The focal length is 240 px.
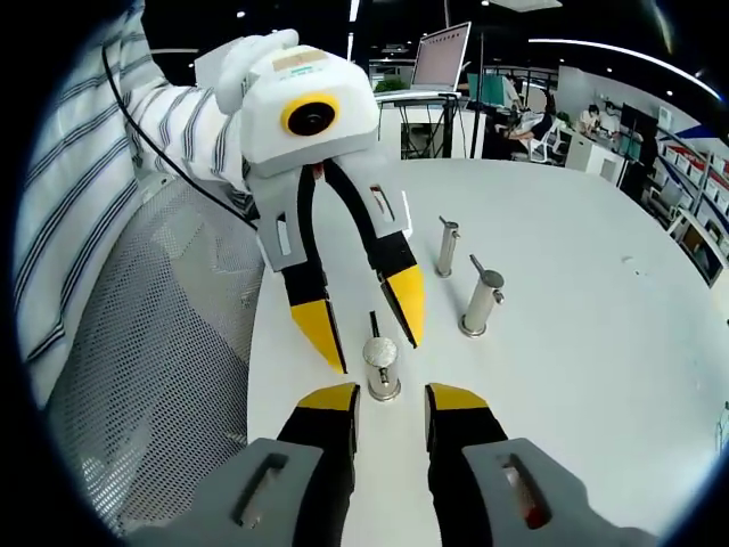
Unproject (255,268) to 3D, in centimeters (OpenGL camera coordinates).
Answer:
(-16.4, 1.4, -29.1)

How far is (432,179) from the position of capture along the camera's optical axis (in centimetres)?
45.9

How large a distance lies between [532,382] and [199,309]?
33.0cm

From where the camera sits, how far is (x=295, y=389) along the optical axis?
0.18 meters

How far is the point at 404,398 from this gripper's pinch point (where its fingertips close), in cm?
5.7

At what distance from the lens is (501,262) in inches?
10.82

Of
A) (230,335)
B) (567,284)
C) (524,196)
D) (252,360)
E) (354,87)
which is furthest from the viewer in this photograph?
(524,196)

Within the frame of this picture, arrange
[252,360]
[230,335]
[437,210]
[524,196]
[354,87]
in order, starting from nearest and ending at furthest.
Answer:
1. [354,87]
2. [252,360]
3. [230,335]
4. [437,210]
5. [524,196]

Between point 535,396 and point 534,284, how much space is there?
13.9cm

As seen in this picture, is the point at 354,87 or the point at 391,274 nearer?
the point at 354,87

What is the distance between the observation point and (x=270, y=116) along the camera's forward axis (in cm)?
8.2

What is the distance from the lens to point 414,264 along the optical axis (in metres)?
0.14

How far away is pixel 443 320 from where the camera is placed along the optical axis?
0.727 ft

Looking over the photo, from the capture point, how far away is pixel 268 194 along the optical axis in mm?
128

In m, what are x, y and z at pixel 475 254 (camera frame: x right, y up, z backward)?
(0.121, 0.031, -0.288)

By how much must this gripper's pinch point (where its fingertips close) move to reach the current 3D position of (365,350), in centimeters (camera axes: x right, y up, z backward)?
(-1.2, 2.1, -0.7)

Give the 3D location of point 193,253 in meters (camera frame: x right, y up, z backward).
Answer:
(-0.213, 0.029, -0.214)

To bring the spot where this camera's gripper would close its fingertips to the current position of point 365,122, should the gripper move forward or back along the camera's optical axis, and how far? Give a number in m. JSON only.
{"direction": "back", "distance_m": 0.019}

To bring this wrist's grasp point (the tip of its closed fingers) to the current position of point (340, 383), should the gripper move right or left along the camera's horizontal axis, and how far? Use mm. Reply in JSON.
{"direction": "left", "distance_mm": 36}

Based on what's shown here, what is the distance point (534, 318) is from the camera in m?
0.21

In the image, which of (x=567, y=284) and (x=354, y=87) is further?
(x=567, y=284)

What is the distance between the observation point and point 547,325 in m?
0.20

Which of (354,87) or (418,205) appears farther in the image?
(418,205)

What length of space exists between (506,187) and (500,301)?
0.40 metres

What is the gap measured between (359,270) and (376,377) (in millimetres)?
155

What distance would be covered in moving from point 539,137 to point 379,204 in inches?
100.65

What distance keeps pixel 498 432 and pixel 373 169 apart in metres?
0.15
